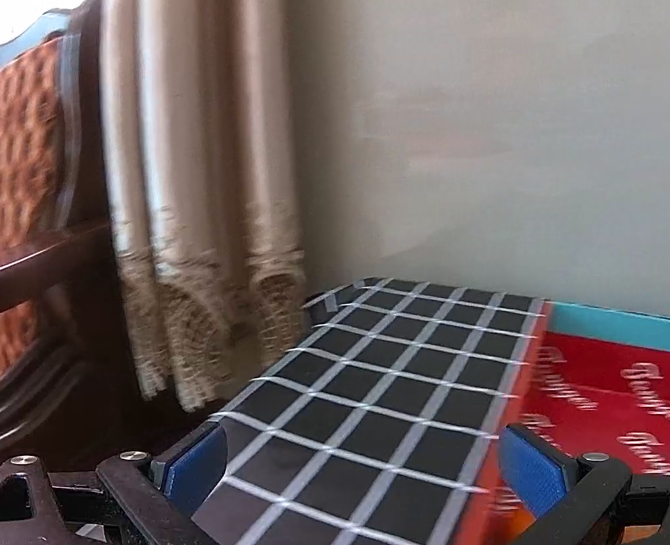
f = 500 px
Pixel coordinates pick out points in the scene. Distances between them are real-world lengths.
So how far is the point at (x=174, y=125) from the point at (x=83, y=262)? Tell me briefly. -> Looks like 20.8cm.
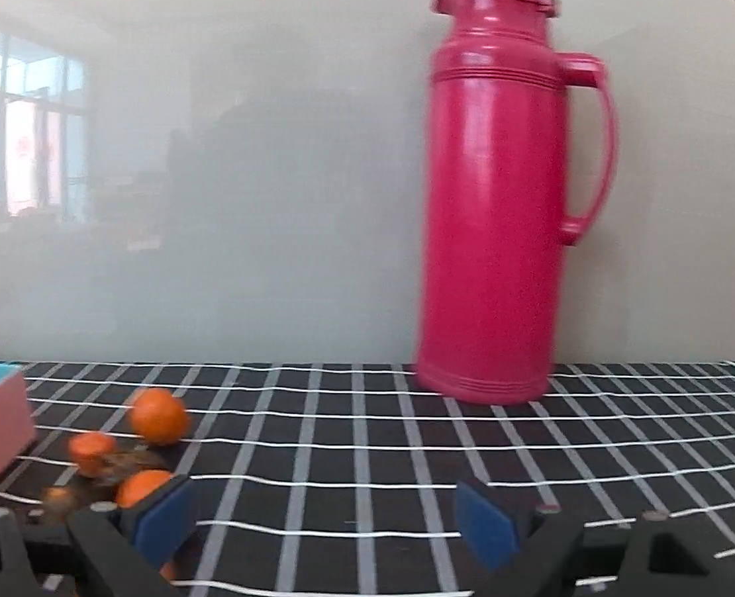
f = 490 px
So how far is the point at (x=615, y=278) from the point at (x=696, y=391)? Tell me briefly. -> Looks like 15.8cm.
